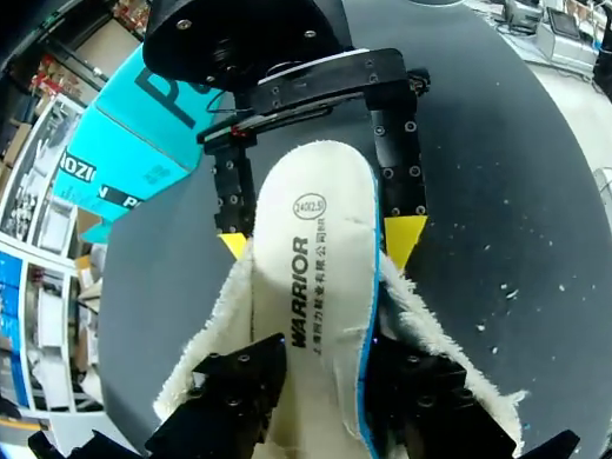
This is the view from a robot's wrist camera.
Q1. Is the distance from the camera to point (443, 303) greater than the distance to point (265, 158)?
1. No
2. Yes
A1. 1

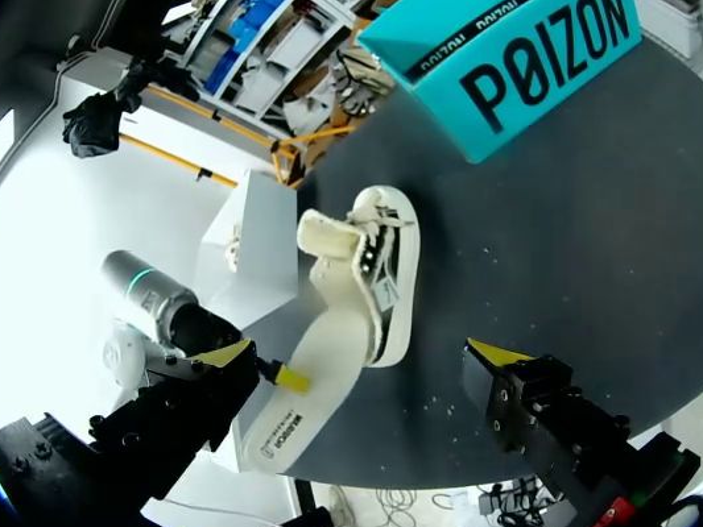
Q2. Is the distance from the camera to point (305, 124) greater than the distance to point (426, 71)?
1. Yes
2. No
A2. 1

